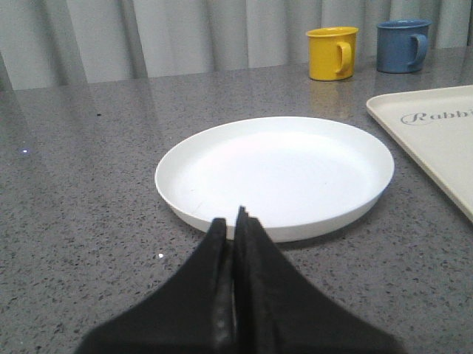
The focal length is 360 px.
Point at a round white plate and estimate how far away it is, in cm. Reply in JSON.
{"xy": [274, 172], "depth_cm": 30.8}
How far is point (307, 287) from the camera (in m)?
0.07
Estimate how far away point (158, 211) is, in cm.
27.4
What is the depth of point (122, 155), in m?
0.38
